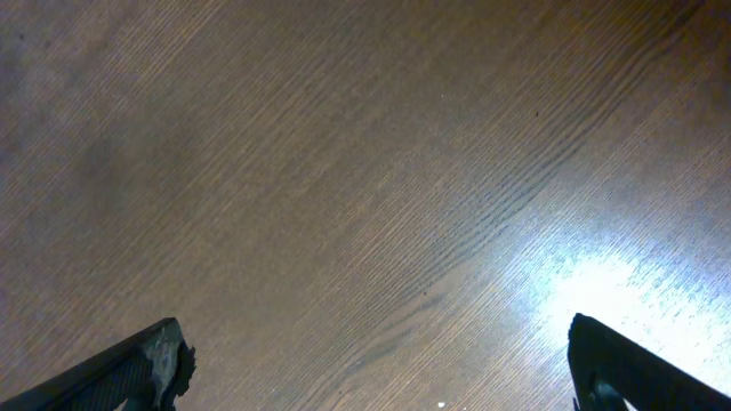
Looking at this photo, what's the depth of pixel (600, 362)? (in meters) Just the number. 0.074
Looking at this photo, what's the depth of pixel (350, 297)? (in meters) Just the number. 0.287
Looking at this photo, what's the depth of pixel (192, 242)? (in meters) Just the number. 0.282
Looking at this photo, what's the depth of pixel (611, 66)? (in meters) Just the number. 0.294
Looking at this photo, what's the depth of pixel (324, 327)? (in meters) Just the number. 0.287
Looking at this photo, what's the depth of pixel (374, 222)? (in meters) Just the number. 0.288
